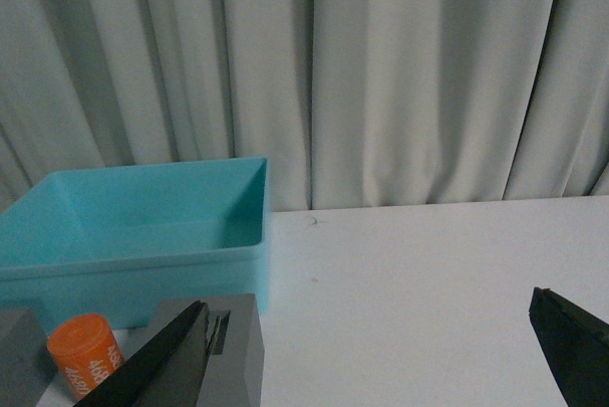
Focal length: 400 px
> Quick one: gripper-relative move to the square-hole cube, all three components? Use meters. Number only. Use signs: + is left and down and forward.
[+0.087, +0.180, +0.122]
> How far above or below the gripper's pointing line is the cylinder in the wrist camera image? Use meters. Number only. Positive means down.
+0.187
> How should I move, left or right, to get my gripper in line with the cylinder?
left
> How far forward of the tool tip is the cylinder, along the tool axis? Use meters. Number only.
0.145
